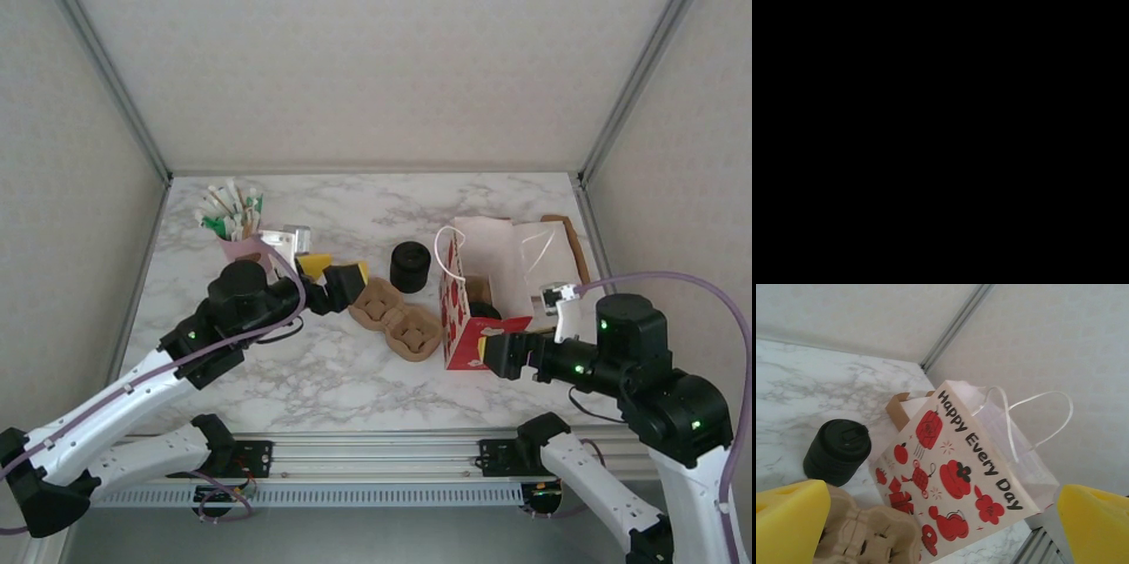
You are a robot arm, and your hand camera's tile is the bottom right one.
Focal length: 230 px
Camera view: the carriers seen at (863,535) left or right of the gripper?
Confirmed: left.
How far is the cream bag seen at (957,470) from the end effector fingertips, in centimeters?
23.6 cm away.
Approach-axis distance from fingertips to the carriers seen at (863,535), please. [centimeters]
It's 12.8 cm.
